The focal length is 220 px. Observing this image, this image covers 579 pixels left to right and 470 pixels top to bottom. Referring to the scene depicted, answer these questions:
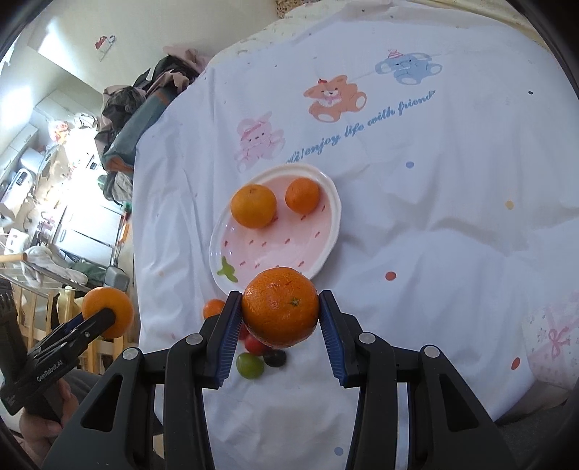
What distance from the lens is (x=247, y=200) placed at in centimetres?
28.6

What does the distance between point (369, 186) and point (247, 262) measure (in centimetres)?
19.0

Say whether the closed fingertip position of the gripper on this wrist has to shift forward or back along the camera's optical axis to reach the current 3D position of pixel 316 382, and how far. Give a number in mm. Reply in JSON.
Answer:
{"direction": "forward", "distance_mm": 54}

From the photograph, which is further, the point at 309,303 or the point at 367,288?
the point at 367,288

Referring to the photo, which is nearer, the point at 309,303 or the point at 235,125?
the point at 309,303

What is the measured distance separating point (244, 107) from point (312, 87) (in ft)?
0.595

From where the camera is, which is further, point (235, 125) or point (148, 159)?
point (148, 159)

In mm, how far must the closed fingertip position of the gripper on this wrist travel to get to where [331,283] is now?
102

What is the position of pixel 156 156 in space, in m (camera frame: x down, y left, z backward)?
(-0.234, 0.344, -0.517)

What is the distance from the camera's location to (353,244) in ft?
0.751

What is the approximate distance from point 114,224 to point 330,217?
2834 millimetres

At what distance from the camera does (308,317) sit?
102 mm

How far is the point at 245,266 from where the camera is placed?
1.002 ft

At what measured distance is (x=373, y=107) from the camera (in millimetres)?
274

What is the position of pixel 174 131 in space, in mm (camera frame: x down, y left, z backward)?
(-338, 330, -578)

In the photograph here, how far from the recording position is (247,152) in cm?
40.1

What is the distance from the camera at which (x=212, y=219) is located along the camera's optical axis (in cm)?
37.4

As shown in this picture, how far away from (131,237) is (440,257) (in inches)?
96.46

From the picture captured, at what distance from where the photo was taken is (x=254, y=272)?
0.293 meters

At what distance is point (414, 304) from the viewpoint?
16.6 centimetres

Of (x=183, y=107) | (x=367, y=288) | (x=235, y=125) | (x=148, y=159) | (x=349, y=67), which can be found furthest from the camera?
(x=183, y=107)

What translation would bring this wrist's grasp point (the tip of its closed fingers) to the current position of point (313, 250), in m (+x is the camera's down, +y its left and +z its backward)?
(-0.025, -0.037, -0.128)

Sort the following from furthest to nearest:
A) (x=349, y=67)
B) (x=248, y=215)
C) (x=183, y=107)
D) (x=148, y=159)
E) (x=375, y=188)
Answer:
(x=183, y=107), (x=148, y=159), (x=349, y=67), (x=248, y=215), (x=375, y=188)

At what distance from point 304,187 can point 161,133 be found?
0.547 m

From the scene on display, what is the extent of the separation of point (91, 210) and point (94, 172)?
0.517 meters

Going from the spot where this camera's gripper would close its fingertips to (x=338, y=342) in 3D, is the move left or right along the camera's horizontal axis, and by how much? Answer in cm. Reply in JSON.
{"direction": "right", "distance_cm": 2.1}

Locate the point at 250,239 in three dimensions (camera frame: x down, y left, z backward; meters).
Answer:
(-0.001, 0.044, -0.323)
